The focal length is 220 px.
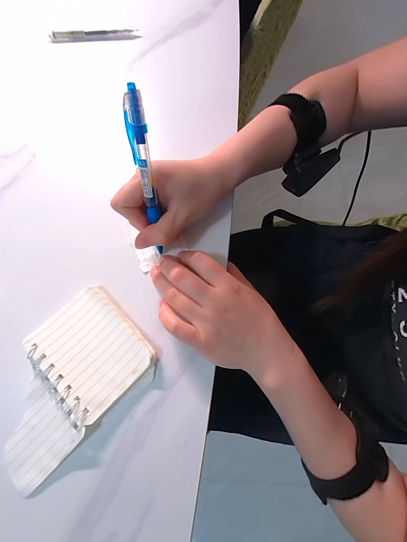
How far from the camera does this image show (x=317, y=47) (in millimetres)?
768

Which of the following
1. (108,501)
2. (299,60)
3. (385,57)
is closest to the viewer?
(108,501)

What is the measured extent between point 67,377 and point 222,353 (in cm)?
14.2

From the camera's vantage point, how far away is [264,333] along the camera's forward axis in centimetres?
19.7

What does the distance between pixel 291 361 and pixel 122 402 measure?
15.6cm

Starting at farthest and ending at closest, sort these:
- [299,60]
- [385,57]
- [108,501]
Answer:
[299,60] > [385,57] > [108,501]

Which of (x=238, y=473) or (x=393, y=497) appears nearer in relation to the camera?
(x=393, y=497)

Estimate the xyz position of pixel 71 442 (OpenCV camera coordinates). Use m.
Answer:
(-0.111, 0.144, 0.186)

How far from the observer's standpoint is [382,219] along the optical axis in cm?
54.9

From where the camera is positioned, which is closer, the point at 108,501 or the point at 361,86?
the point at 108,501

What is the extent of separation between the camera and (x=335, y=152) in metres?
0.27

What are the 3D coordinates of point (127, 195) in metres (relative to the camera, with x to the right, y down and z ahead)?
(-0.062, -0.063, 0.182)

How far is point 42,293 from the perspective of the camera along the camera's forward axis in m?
0.26

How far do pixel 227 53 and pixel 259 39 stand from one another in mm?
83

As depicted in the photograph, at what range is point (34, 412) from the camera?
199 mm

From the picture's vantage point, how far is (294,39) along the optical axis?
2.311ft

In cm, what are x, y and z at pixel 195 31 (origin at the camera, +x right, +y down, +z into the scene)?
(-1.2, -36.8, 33.9)

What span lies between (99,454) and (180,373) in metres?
0.09

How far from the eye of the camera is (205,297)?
0.624 ft

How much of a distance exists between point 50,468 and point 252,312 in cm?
21.4

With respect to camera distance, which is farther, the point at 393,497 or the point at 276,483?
the point at 276,483

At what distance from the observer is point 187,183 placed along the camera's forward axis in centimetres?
19.4

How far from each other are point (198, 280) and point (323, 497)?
238 millimetres
